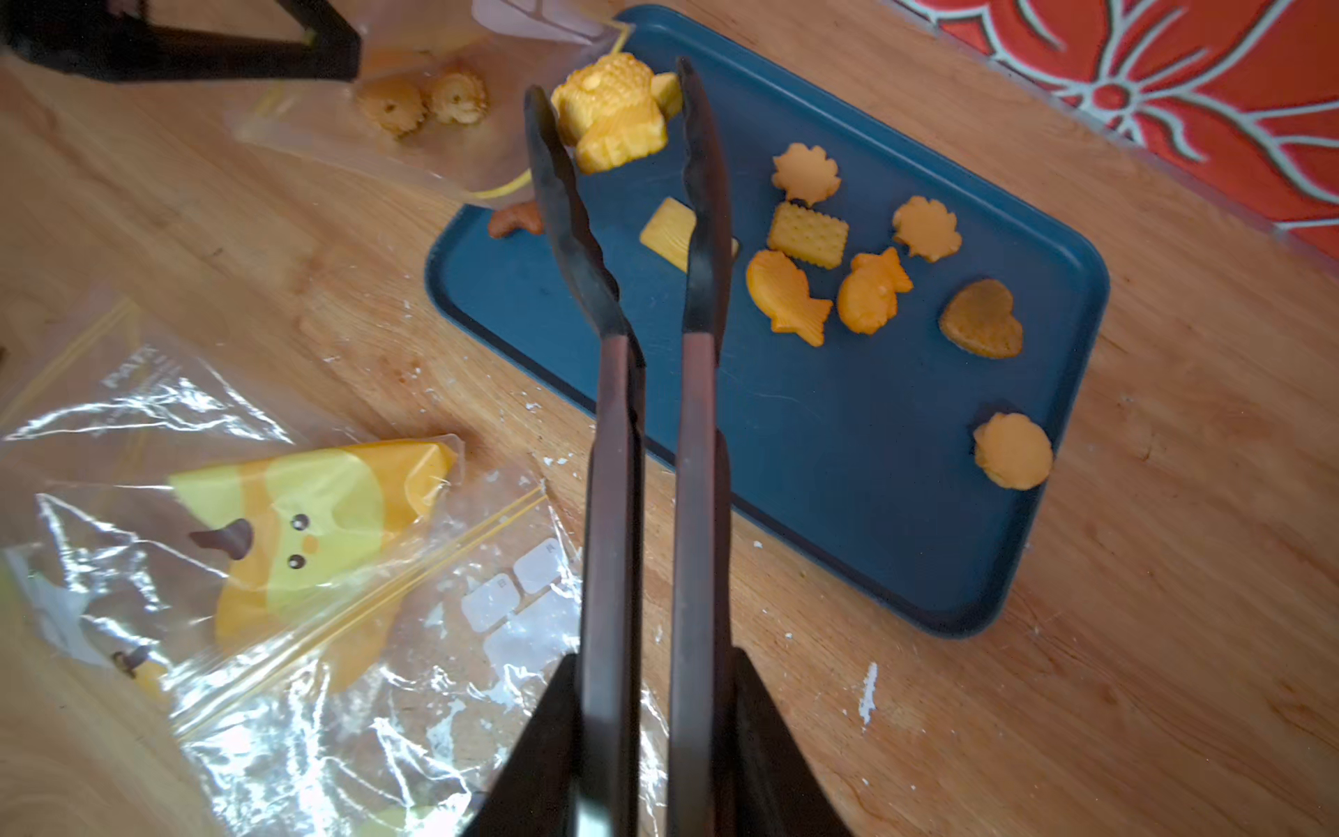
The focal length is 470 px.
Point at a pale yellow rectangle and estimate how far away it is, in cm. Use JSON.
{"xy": [670, 233], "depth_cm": 29.9}
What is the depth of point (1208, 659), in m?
0.27
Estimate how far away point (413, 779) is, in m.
0.23
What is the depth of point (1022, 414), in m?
0.28
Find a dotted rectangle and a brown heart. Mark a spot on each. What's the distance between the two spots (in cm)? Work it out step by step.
Dotted rectangle: at (807, 233), depth ≈ 30.3 cm
Brown heart: at (982, 317), depth ≈ 29.2 cm
Difference in the image plane ≈ 11.8 cm
Depth difference = 30.3 - 29.2 = 1.1 cm
Distance = √(difference in the image plane² + depth difference²) = √(11.8² + 1.1²) = 11.9 cm
